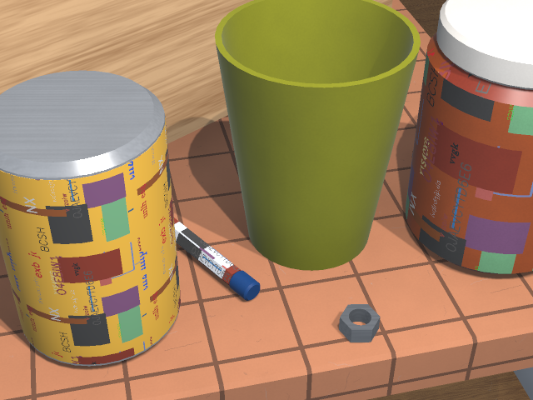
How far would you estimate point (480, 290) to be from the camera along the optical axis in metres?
0.404

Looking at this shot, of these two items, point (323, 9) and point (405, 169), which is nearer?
point (323, 9)

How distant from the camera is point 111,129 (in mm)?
315

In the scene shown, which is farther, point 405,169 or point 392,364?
point 405,169

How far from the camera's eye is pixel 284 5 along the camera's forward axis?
403mm

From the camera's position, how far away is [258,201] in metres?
0.396

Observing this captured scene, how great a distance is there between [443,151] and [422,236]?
0.181 ft

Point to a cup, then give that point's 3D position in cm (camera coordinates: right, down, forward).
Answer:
(314,129), at (2.0, -3.0, 35.0)

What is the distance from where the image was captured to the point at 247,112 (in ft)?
1.179

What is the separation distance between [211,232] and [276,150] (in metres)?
0.089

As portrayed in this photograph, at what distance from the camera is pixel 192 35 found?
474mm

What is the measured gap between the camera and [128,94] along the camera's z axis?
335mm

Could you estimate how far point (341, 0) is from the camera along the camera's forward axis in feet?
1.319

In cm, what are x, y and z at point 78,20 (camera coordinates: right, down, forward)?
(-9.4, -9.0, 41.7)

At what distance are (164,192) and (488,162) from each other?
0.471 ft

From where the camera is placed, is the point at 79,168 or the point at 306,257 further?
the point at 306,257

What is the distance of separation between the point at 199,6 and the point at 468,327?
8.97 inches

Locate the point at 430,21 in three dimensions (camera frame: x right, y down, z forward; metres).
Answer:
(0.426, -0.465, 2.170)
